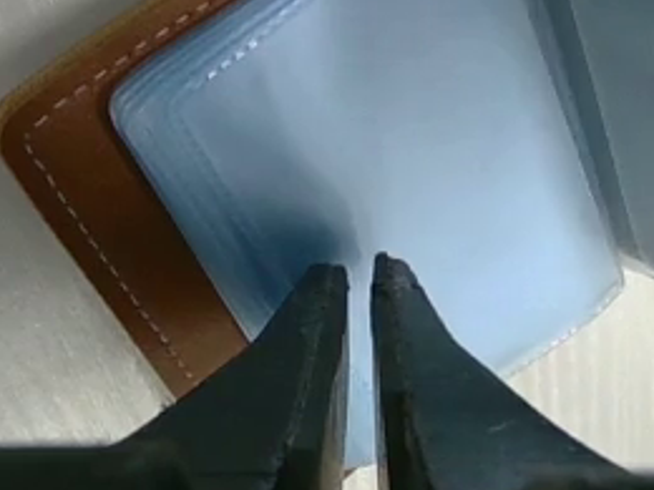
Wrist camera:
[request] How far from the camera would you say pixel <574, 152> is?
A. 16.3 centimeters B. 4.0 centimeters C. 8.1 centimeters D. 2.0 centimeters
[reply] A
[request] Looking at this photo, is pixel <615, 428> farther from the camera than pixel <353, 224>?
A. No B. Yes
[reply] B
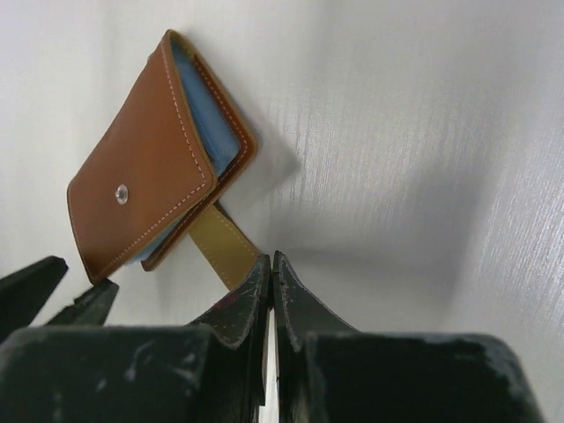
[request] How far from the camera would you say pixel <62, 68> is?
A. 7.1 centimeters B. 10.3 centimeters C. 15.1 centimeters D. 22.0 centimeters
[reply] D
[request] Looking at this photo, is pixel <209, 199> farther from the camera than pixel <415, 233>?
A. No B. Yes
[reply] B
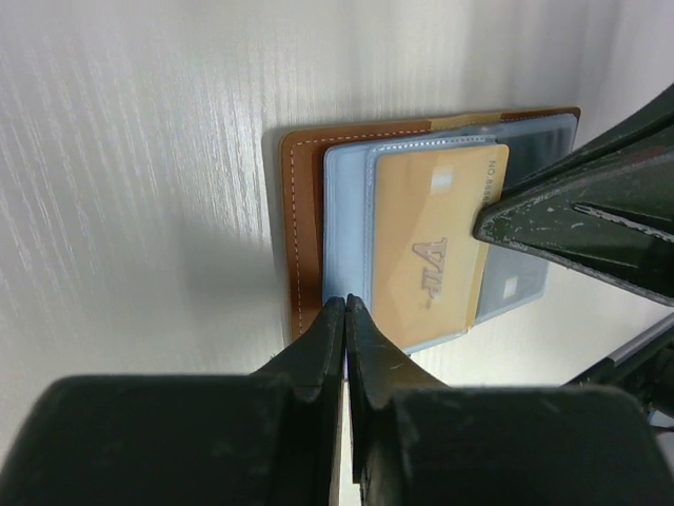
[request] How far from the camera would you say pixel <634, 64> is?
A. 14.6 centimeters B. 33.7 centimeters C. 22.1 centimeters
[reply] C
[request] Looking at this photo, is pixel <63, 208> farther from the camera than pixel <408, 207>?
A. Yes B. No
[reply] B
